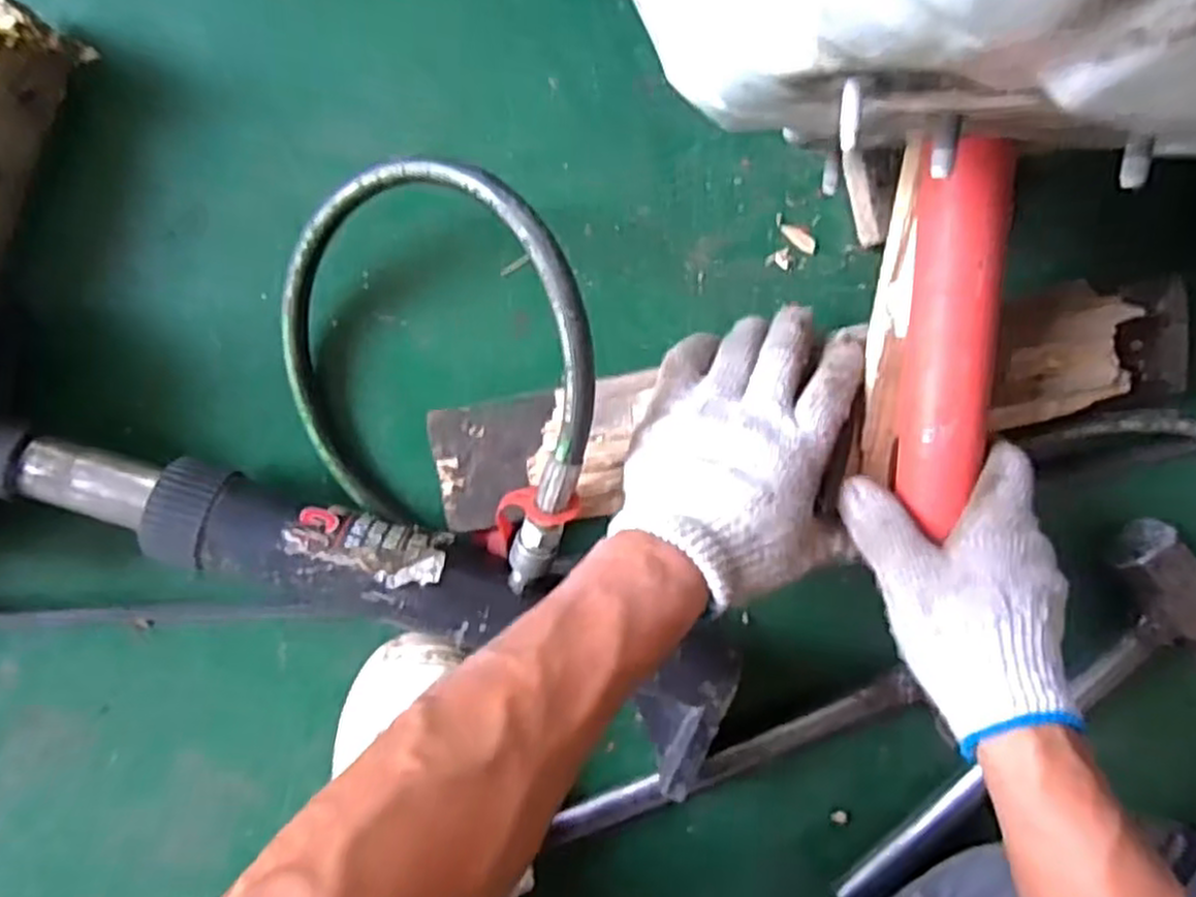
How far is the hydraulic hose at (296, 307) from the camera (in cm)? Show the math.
Edges: (511, 189), (511, 589)
Physical size ≈ 21.5 cm
Apparent size = 589 - 189 = 400 px
Focal length ≈ 790 px
Distance = focal length * physical size / apparent size = 790 * 21.5 / 400 = 42.5 cm
